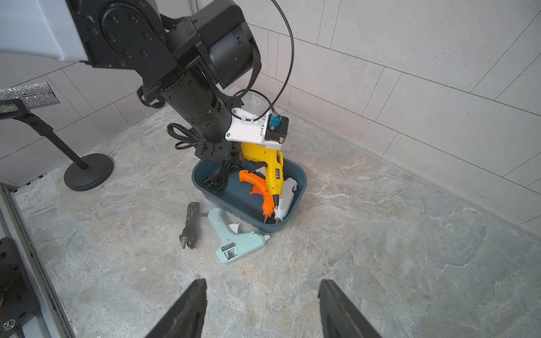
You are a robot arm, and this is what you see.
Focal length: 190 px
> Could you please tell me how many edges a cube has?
Twelve edges
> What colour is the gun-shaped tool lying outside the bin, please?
Pale mint green
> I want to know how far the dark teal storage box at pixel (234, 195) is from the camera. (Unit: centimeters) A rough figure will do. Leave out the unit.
48
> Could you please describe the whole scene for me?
A robot arm with a cabled gripper reaches over an open bin holding several gun-shaped tools. Another gun-shaped tool and a slim dark object lie beside the bin on a marbled grey surface. Pale tiled walls stand behind, and a stand with a round base is on the left.
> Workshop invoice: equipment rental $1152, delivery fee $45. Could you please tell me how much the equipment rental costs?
$1152
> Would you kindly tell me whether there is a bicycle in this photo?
No, there is no bicycle in view.
